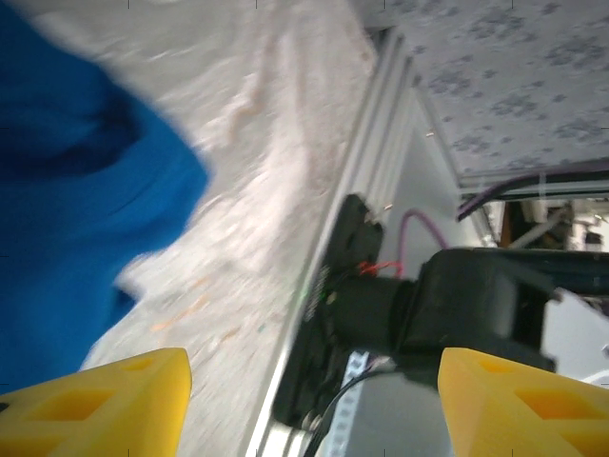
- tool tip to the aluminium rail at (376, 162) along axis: 305 mm
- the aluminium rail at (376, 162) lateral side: Right
